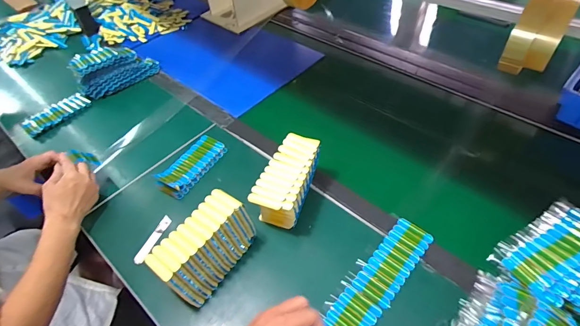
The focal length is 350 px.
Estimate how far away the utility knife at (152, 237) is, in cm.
63.5
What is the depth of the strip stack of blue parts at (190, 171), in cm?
73.4
